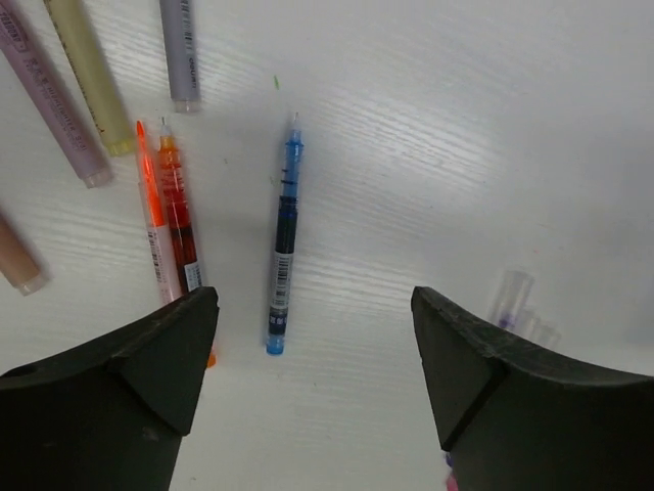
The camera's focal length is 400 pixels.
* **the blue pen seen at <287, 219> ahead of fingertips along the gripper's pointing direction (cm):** 5.0
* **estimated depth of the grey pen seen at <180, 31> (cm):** 15.5
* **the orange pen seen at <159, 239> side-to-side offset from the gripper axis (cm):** 7.1 to the left
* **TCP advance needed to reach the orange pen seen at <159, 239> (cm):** 3.6
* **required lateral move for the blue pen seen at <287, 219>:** left
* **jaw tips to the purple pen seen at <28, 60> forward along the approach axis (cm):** 6.7
